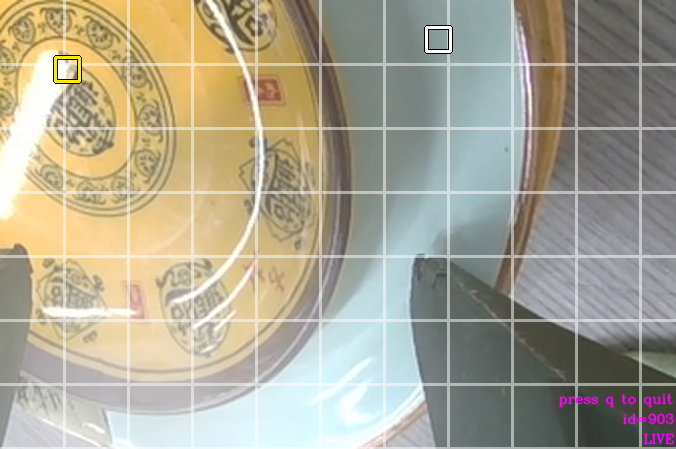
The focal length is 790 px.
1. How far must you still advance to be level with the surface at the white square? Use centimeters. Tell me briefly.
1.5 cm more.
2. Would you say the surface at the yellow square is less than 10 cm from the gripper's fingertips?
yes
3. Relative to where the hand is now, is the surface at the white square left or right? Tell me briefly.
Looks like right.
